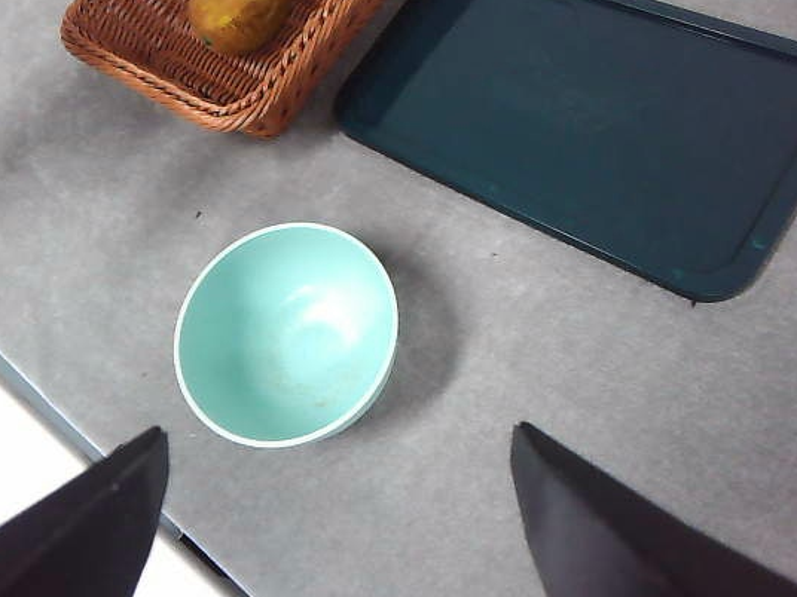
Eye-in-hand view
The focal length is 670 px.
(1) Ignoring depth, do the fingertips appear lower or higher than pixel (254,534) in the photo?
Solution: The fingertips are higher in the photo.
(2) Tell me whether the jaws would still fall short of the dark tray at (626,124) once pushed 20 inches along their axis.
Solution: Nope.
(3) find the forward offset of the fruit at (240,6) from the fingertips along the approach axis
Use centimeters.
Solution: Close to 38.1 centimeters.
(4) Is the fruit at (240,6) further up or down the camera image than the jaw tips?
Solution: The fruit at (240,6) is further up in the camera image.
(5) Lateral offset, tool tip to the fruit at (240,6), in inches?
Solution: Maybe 2.6 inches left.
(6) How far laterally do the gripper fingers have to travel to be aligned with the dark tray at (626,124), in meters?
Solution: For the dark tray at (626,124): 0.165 meters right.
